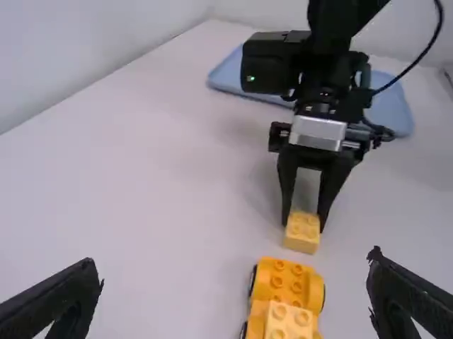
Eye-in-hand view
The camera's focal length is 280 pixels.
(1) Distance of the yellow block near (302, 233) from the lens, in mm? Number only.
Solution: 278
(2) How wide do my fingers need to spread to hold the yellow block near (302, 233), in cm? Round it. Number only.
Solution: 3
